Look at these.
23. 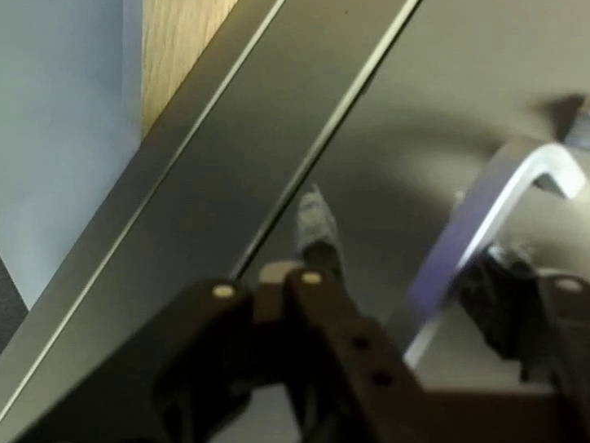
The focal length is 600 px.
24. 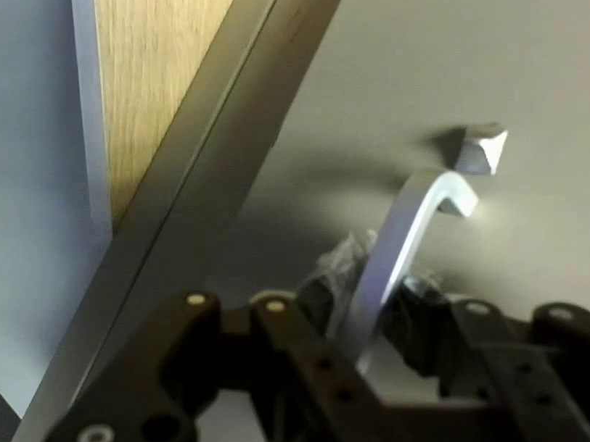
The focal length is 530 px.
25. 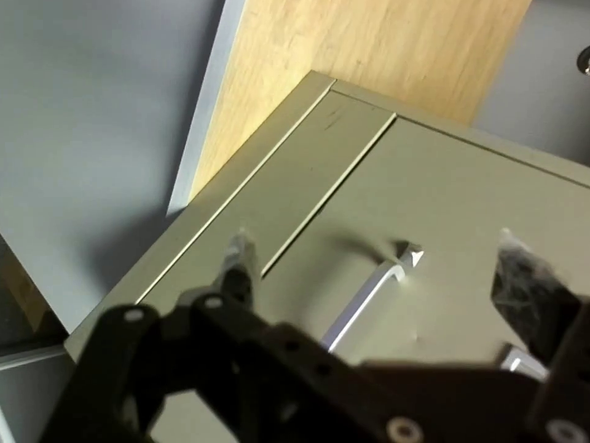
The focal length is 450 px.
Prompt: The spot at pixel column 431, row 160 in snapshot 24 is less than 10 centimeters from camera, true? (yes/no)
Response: no

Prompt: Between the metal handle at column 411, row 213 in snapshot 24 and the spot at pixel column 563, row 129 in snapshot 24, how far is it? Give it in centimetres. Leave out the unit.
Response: 7

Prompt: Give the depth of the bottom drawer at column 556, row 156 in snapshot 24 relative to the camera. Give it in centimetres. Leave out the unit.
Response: 18

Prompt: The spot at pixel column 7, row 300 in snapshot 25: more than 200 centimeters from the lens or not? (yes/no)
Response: no

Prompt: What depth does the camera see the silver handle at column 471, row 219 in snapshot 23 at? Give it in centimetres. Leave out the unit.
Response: 15

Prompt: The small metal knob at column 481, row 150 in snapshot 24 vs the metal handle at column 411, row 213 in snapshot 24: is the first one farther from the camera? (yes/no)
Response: yes

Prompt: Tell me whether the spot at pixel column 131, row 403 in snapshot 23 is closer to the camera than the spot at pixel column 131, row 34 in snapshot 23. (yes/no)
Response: yes

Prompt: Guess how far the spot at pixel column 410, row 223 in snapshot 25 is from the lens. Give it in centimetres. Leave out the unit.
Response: 38

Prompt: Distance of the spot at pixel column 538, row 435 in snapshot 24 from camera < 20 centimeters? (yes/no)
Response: yes

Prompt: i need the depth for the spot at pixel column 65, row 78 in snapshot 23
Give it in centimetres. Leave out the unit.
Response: 45

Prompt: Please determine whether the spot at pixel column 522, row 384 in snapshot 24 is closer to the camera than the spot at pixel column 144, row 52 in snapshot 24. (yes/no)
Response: yes

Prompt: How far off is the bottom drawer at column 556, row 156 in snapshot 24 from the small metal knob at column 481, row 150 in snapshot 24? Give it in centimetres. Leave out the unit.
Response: 2

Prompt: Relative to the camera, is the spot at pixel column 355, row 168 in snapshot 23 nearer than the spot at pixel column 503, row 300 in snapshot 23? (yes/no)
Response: no

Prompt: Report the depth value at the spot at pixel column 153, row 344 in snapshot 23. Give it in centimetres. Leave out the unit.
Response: 10

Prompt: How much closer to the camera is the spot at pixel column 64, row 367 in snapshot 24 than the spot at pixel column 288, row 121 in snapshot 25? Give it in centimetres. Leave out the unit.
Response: 17

